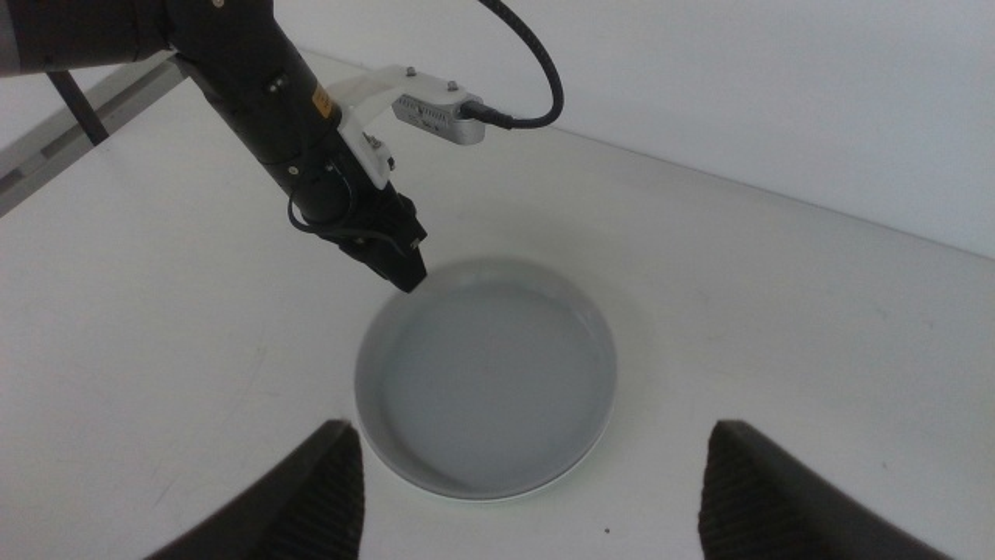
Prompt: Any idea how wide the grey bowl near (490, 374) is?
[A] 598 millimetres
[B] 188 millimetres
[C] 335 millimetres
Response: B

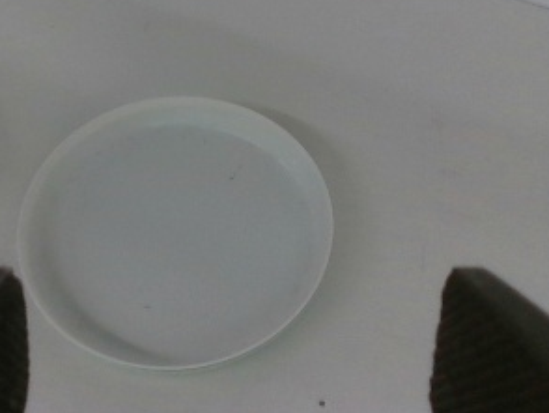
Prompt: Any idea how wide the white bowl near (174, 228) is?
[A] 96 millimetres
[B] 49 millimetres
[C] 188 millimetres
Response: C

